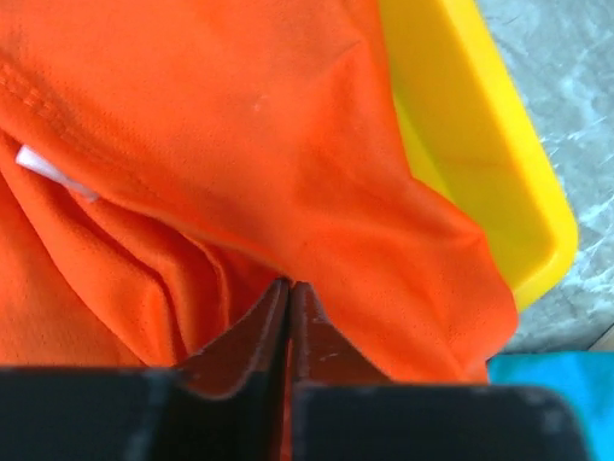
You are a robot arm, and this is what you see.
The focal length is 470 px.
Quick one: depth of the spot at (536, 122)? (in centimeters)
It's roughly 23.2 cm from the lens.
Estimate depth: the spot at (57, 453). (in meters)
Somewhere near 0.030 m.
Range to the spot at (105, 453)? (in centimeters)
Depth: 3.0 cm.
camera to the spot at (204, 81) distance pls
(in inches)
Maybe 5.4 in.
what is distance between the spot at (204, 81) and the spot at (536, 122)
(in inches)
Roughly 6.8 in in a straight line.
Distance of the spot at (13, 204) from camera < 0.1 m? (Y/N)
N
